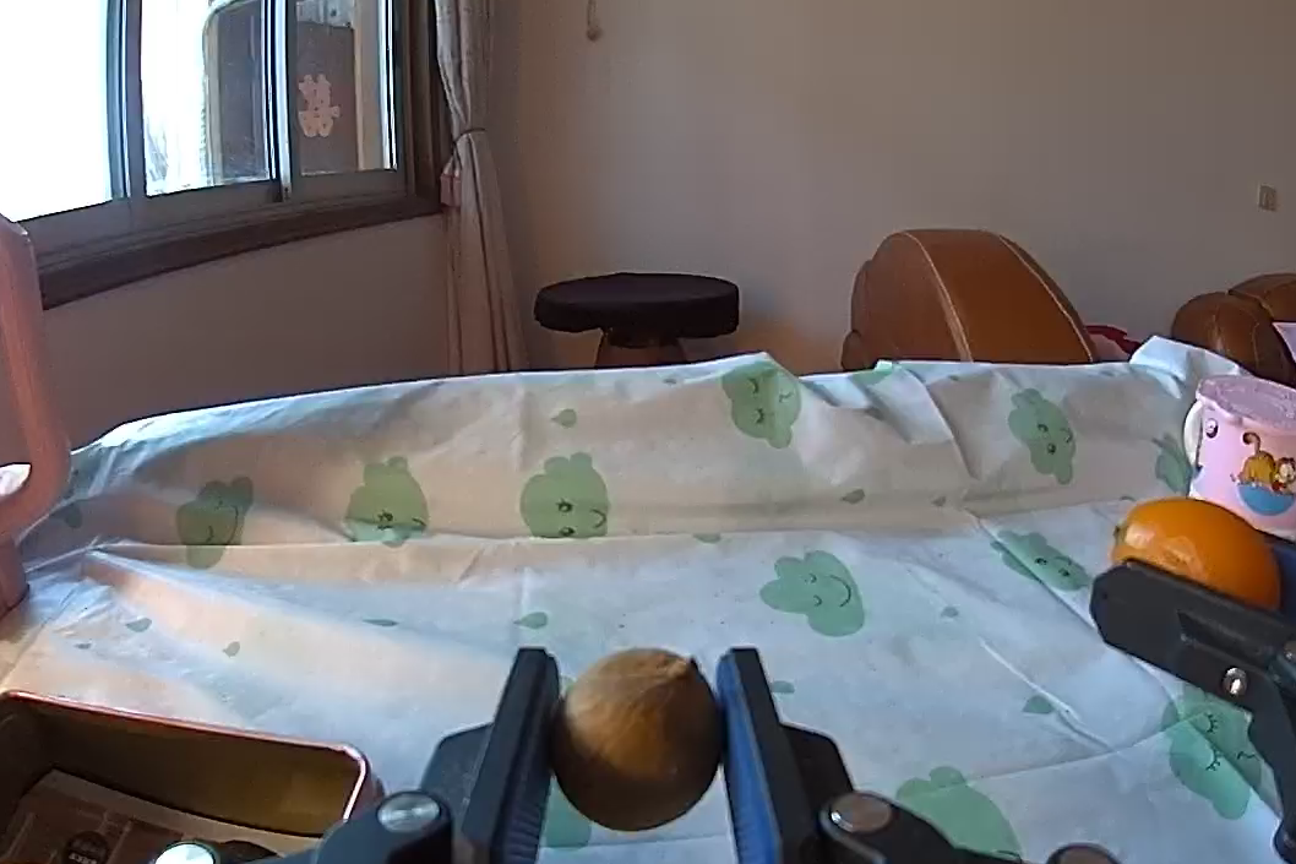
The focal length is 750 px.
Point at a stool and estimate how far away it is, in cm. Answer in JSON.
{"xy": [640, 315], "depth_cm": 201.0}
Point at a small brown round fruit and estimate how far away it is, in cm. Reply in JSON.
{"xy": [640, 729], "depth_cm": 9.9}
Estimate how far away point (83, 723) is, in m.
0.179
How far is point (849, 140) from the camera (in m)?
2.199
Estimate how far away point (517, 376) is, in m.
0.424
